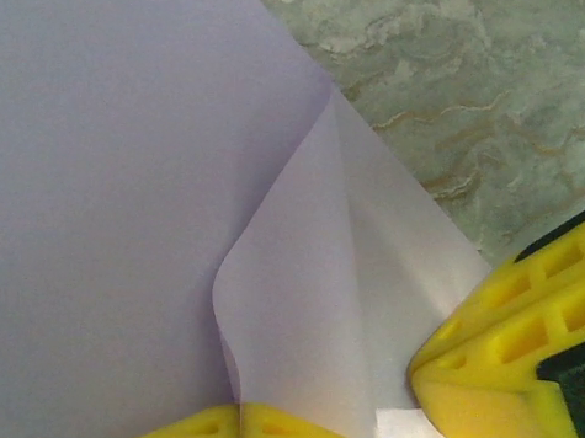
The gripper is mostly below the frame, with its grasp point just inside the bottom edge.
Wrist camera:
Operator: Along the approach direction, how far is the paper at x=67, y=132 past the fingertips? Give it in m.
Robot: 0.020 metres
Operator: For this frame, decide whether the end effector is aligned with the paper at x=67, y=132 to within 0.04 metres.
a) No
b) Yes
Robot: a
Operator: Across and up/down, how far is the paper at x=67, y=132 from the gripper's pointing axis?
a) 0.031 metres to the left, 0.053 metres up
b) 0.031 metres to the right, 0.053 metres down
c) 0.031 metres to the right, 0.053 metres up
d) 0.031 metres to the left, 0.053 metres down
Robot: a
